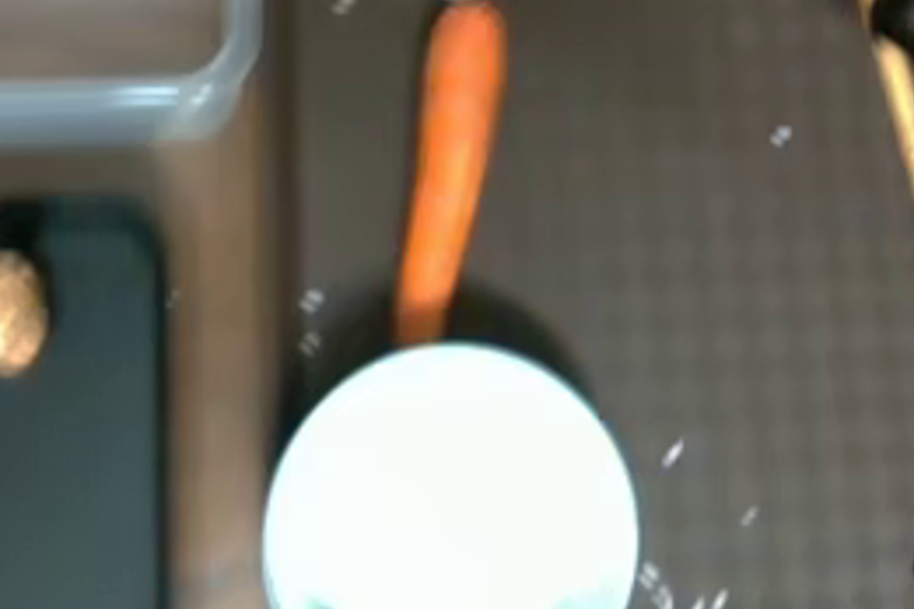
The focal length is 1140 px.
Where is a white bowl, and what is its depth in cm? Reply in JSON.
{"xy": [449, 505], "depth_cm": 39.7}
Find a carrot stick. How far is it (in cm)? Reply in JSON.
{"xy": [464, 78], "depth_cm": 42.0}
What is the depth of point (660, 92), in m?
0.450
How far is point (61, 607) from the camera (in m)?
0.397
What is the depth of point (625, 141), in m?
0.445
